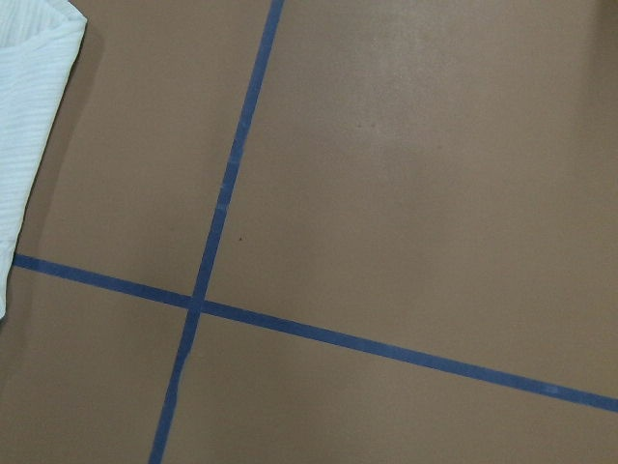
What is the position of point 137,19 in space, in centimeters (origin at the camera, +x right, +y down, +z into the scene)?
(-14.1, -17.3, 36.5)

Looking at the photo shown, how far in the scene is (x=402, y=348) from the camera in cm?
34.3

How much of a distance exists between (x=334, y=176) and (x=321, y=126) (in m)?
0.04

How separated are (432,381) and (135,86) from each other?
329 millimetres

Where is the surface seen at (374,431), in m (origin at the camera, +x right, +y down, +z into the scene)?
(0.048, 0.152, 0.337)

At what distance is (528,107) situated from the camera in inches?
14.07

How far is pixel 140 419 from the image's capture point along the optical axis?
0.34 metres

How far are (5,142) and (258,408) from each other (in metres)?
0.29

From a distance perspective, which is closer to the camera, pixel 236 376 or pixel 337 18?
pixel 236 376

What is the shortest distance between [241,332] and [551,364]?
0.24 m

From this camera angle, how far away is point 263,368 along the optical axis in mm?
342

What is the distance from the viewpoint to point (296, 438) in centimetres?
33.7

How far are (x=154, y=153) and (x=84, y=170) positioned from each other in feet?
0.19

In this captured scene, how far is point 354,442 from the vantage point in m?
0.34

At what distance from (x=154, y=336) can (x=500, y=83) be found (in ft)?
1.11

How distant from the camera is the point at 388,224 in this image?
0.35 meters

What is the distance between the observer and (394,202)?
35.2 centimetres

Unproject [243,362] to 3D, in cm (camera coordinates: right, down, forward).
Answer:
(-5.1, 10.1, 34.2)

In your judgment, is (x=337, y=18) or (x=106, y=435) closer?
(x=106, y=435)

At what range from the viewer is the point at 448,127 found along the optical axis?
1.169 ft
